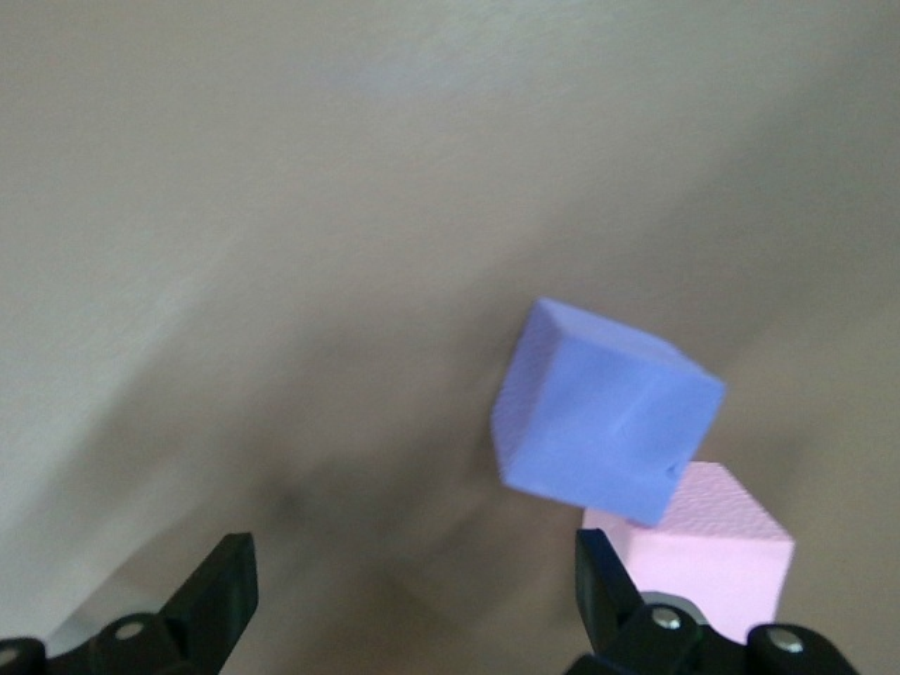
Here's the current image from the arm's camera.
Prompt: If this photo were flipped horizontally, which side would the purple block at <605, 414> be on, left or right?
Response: Left

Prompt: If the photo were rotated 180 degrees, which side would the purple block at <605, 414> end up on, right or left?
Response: Left

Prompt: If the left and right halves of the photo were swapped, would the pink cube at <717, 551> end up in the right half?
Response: No

